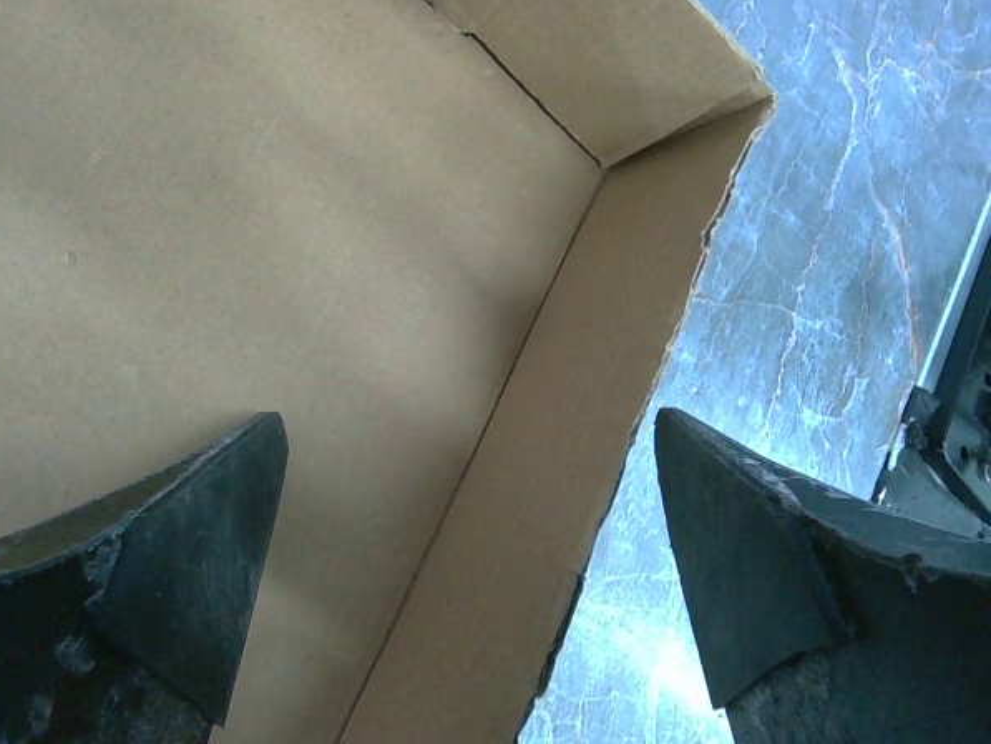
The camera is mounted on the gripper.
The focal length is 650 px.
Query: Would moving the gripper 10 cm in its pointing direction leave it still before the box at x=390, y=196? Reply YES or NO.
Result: NO
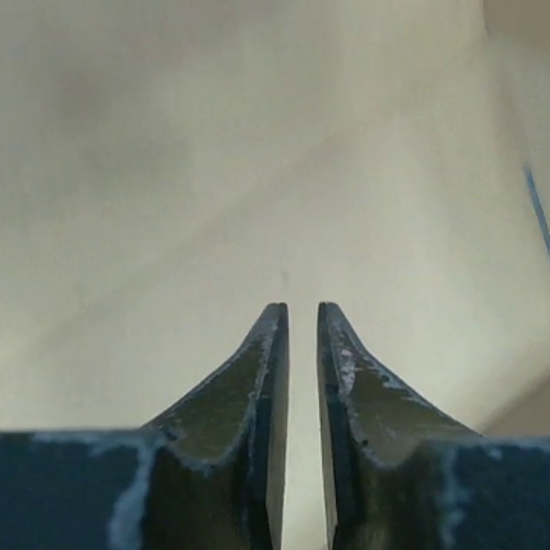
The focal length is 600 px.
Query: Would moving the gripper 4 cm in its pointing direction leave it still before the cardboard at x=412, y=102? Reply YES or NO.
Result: YES
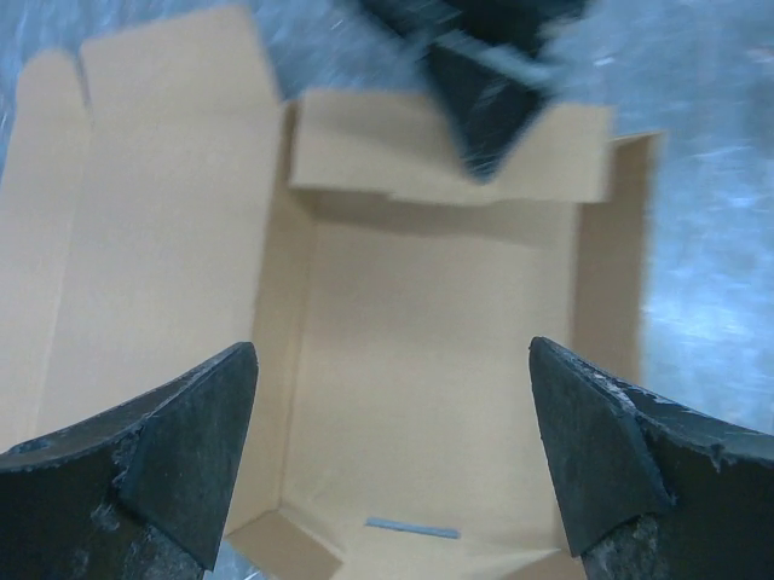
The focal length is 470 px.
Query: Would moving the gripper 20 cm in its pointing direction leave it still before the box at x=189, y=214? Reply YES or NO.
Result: NO
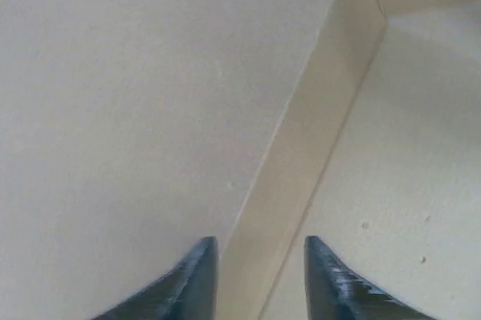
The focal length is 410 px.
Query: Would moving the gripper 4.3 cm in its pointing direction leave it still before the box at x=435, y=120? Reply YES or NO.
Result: YES
